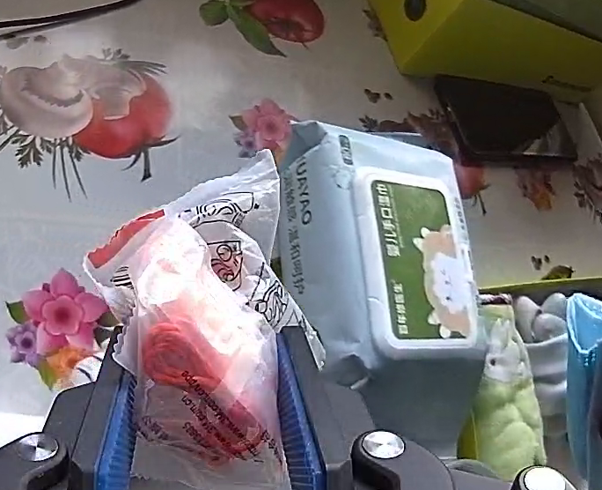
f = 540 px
1. Any idea how far point (466, 455) is from point (401, 396)?
A: 1.1 inches
B: 4.4 inches
C: 1.8 inches
D: 2.8 inches
D: 2.8 inches
2. Any idea how far point (186, 274) is from point (367, 164)?
A: 7.3 inches
B: 13.3 inches
A: 7.3 inches
3. Any idea how far point (507, 115) is from point (518, 368)?
A: 38.4 inches
B: 4.6 inches
C: 9.3 inches
D: 18.9 inches
C: 9.3 inches
